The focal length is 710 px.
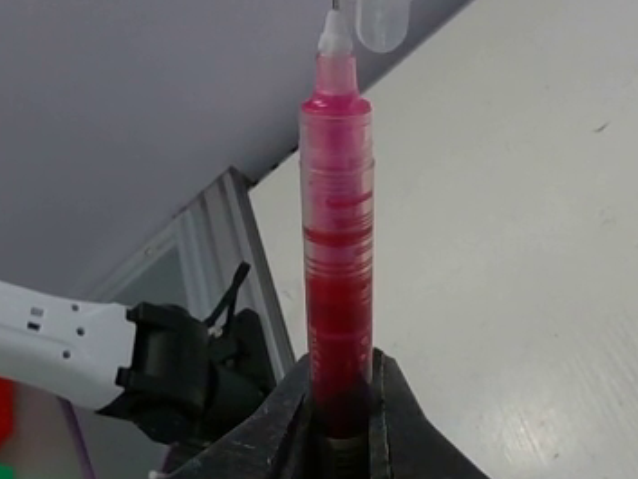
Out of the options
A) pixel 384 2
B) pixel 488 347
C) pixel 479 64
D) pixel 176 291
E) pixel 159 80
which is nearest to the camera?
pixel 384 2

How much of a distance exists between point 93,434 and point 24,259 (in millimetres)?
215

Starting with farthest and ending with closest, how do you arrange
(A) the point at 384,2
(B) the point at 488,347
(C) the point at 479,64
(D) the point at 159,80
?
1. (D) the point at 159,80
2. (C) the point at 479,64
3. (B) the point at 488,347
4. (A) the point at 384,2

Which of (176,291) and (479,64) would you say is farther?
(176,291)

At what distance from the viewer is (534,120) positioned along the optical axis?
0.561 meters

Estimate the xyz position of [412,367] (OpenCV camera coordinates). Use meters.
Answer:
(0.071, 0.097, 0.529)

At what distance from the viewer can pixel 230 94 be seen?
2.415ft

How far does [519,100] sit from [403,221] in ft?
0.452

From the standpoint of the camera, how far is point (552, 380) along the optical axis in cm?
45.2

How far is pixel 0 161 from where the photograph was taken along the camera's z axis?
727 mm

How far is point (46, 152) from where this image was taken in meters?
0.733

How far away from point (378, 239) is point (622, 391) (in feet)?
0.832

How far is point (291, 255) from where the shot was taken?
677 mm

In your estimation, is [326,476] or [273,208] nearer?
[326,476]

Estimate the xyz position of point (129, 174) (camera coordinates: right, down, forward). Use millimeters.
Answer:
(-199, -68, 773)

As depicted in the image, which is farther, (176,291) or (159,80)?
(176,291)

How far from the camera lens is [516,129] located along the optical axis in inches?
22.42

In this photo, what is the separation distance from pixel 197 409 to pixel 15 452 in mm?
416

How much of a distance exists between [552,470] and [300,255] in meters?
0.318

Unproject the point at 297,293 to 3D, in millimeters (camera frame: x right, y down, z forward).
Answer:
(-19, 50, 651)

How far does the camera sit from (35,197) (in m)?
0.765

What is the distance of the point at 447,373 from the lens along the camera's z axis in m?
0.507

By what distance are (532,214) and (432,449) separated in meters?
0.458
